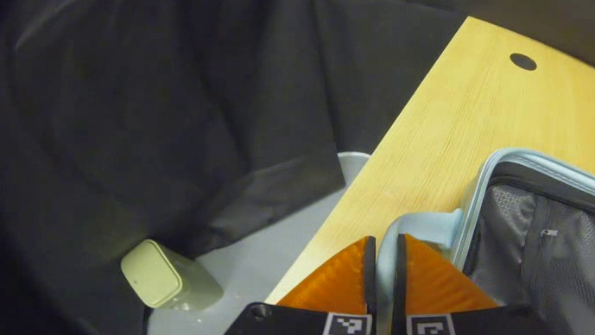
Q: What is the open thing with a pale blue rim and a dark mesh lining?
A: It looks like an open case or small suitcase.
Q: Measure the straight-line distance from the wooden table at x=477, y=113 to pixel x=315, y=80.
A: About 521 mm.
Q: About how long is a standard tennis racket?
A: About 69 cm (27 inches)
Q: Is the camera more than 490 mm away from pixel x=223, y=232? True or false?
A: True.
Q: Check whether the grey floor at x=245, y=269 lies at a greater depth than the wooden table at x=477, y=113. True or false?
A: True.
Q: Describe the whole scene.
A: A gripper with orange fingers is holding a pale blue strap or handle of an open case on a light wooden table. To the left, a pale greenish box-like object stands below the table on a grey surface. Dark fabric hangs across the background.
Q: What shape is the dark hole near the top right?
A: Oval
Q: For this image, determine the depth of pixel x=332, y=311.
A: About 86 mm.
